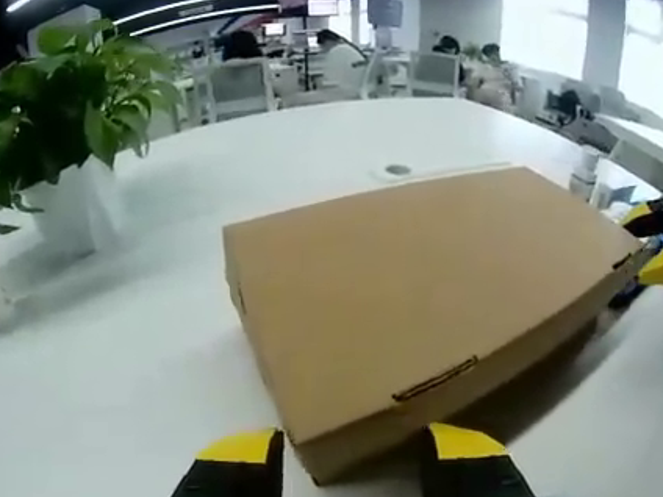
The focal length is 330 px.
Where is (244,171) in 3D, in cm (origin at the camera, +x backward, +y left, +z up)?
(-53.7, 14.6, 13.2)

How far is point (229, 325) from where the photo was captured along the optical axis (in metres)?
0.262

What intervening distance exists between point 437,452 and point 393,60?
3742 millimetres

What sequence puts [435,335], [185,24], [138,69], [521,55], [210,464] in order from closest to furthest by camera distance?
[210,464]
[435,335]
[138,69]
[521,55]
[185,24]

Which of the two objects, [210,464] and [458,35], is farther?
[458,35]

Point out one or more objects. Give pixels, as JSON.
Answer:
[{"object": "round table", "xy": [64, 394]}, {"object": "leafy potted plant", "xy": [57, 111]}]

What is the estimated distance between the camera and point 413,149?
59.3 cm

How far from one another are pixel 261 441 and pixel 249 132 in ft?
2.513

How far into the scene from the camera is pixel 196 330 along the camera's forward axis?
25.8cm

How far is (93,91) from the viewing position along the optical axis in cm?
28.1

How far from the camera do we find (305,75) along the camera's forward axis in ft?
10.489

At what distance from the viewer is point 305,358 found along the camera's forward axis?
12.6cm

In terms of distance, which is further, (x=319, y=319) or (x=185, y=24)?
(x=185, y=24)

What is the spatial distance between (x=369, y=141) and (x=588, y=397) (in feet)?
1.874

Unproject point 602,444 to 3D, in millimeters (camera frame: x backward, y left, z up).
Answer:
(-143, -194, -133)

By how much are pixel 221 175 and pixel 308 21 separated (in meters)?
3.379

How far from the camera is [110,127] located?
26.7cm

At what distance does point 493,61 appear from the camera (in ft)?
10.981
